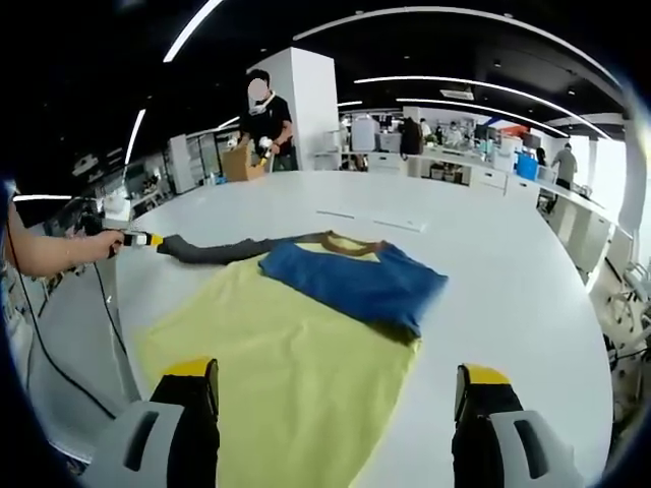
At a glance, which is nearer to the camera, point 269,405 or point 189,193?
point 269,405

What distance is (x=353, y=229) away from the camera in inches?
19.05

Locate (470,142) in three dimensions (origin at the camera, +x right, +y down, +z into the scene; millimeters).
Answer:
(3507, -3114, 4080)

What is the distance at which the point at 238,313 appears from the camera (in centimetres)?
27.9

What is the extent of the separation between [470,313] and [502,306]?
0.065m

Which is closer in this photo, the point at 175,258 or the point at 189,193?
the point at 175,258

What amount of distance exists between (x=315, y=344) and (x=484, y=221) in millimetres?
555

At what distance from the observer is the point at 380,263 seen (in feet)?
1.134

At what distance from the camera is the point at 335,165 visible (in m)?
2.831

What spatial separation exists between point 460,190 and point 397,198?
0.343m

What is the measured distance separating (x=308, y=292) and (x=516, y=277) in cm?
36.9

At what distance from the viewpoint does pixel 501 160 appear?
1471mm

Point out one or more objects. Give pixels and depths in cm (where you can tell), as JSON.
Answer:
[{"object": "yellow template", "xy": [275, 375], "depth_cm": 19.8}, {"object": "person", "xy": [265, 117]}]

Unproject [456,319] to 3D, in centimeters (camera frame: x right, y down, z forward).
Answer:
(15.8, 7.3, 24.1)

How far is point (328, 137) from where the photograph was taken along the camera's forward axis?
2.508m

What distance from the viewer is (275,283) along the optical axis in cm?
33.1

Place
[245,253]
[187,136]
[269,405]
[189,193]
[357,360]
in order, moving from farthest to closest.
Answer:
[187,136] > [189,193] > [245,253] > [357,360] > [269,405]

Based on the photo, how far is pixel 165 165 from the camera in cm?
415.0
